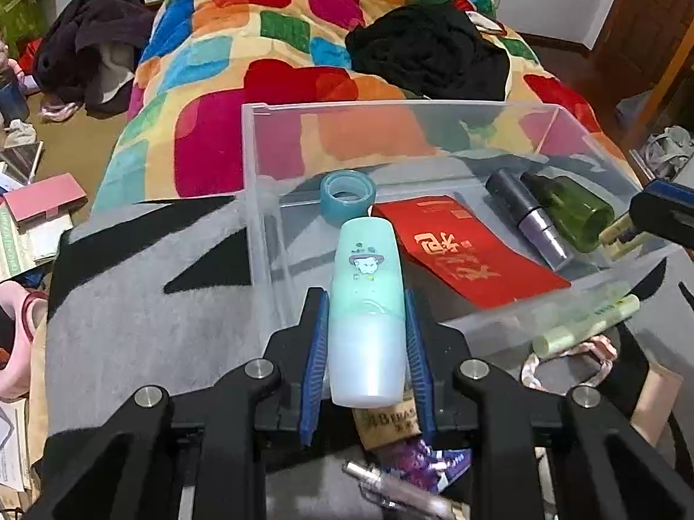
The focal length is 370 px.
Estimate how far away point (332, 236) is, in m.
0.247
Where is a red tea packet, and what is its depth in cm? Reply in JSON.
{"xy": [436, 231], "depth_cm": 20.5}
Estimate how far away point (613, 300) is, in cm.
21.2
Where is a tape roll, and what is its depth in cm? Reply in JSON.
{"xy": [346, 193], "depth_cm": 26.1}
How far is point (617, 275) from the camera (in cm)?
16.0
